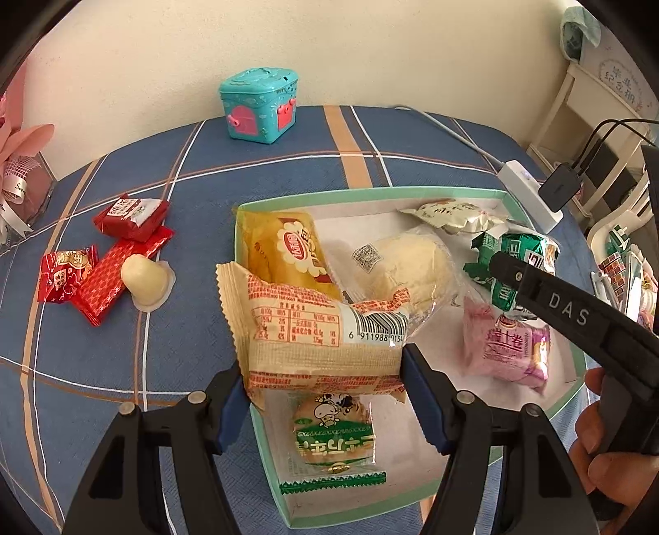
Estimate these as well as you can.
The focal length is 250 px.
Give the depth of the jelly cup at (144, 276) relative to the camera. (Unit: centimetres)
15.8 centimeters

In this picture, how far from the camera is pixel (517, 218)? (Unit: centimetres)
22.5 centimeters

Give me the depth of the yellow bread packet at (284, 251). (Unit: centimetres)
14.3 centimeters

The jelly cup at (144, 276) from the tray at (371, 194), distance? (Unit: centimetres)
19.9 centimeters

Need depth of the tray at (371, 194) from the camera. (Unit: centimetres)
20.9 centimeters

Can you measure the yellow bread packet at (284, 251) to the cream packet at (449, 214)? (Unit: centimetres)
14.5 centimeters

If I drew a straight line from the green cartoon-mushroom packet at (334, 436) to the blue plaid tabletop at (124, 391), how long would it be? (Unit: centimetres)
17.0 centimeters

